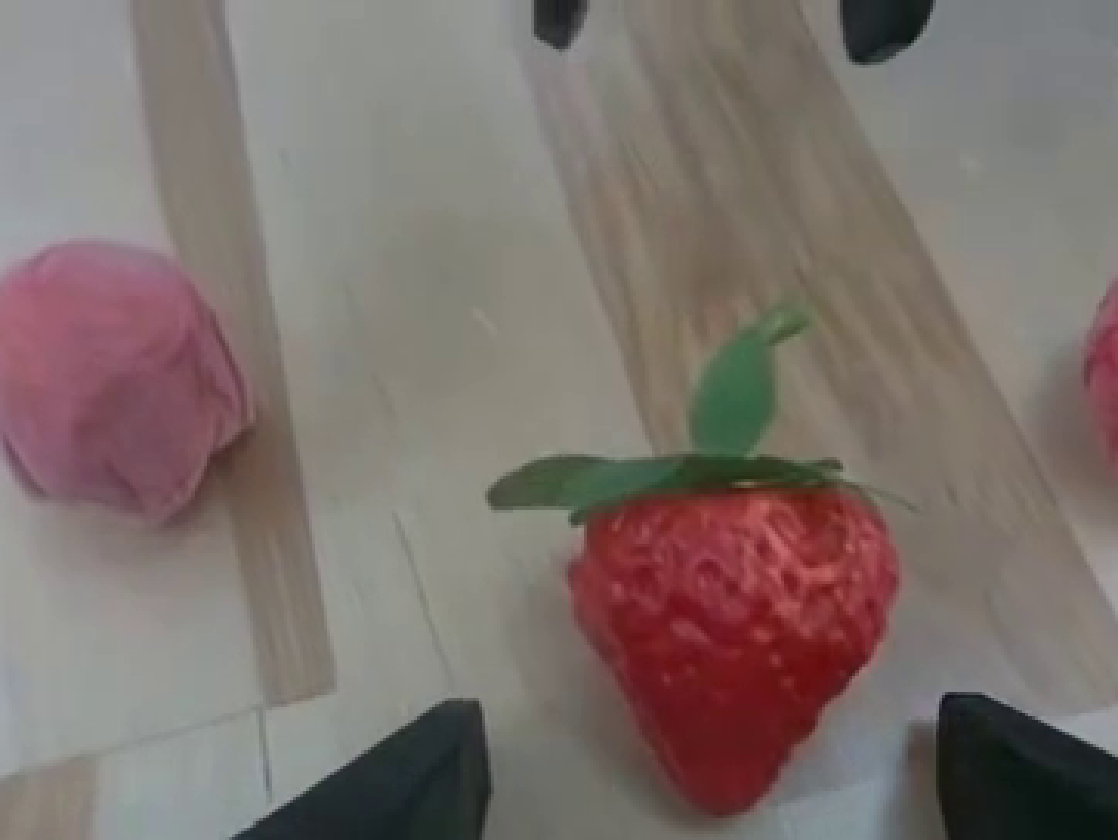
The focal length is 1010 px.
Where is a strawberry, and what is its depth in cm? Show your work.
Pixel: (739, 566)
Edge pixels: (603, 657), (868, 493)
Size in pixels = √((868 - 603)² + (657 - 493)²) = 312 px
True size ≈ 3.0 cm
Distance from the camera = focal length × true size / size in pixels = 1010 × 3.0 / 312 = 9.7 cm
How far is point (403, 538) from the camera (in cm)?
12.3
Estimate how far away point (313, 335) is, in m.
0.135
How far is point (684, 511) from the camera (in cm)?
9.4
